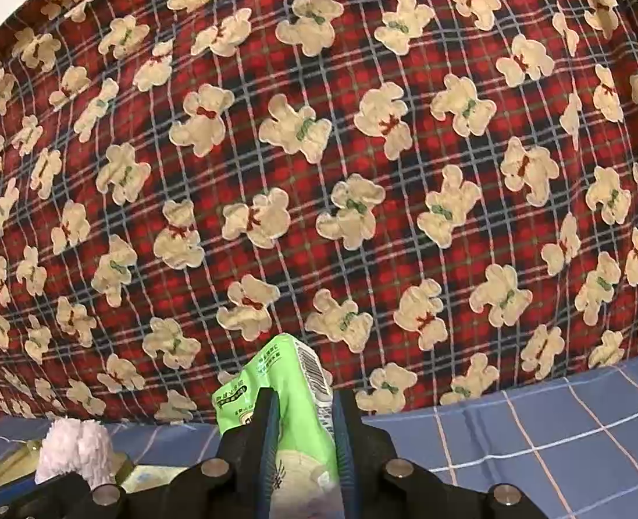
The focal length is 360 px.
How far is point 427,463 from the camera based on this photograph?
289 millimetres

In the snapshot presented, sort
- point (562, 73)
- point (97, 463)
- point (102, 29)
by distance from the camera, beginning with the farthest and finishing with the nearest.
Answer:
point (102, 29) > point (562, 73) > point (97, 463)

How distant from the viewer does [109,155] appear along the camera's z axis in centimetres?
35.0

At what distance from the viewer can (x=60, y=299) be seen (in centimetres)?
38.4

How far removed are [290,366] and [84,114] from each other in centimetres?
43.5

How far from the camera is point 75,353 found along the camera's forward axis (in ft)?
1.314

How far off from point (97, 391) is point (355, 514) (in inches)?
19.48

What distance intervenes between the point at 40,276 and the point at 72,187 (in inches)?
5.32

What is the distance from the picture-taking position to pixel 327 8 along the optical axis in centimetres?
31.6

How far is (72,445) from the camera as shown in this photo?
115mm

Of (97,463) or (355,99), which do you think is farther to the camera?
(355,99)

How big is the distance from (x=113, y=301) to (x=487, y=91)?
0.496m

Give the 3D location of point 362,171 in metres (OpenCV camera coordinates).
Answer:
(0.044, -0.089, 0.352)

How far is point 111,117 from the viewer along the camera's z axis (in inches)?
13.73

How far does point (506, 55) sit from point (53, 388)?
77.4cm

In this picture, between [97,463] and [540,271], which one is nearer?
[97,463]

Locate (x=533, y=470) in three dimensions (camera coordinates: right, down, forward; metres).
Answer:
(0.197, 0.180, 0.237)

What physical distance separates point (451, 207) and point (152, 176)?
1.046 ft

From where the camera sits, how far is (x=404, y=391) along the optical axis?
39.4 centimetres

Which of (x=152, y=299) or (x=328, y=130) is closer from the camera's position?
(x=328, y=130)

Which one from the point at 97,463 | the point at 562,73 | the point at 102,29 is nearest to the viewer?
the point at 97,463

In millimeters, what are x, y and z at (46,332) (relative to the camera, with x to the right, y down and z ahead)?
(-394, 92, 399)

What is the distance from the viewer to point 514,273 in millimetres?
356
